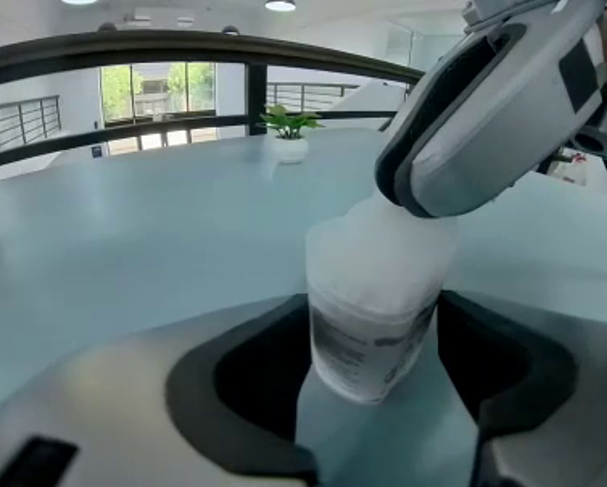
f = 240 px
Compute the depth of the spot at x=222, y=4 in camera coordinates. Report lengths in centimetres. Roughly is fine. 404
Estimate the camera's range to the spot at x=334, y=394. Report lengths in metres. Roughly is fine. 0.11
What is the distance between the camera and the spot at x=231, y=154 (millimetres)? 479
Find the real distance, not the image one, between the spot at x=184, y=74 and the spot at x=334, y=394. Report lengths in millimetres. 6910
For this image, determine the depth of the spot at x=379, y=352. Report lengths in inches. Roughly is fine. 3
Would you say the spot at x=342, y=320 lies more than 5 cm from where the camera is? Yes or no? yes
